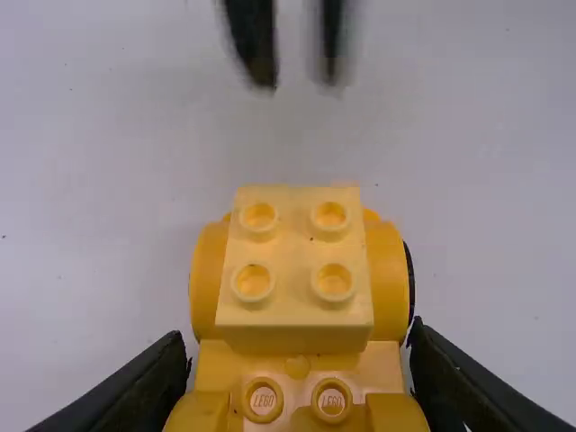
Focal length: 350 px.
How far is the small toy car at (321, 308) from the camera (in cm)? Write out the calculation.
Actual size ≈ 5.4 cm
Edge pixels: (191, 308), (412, 308)
Size in pixels = 412 - 191 = 221 px
Distance = focal length × actual size / size in pixels = 350 × 5.4 / 221 = 8.6 cm
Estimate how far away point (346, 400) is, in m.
0.077
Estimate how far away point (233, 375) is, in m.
0.082
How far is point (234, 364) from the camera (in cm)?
8.3
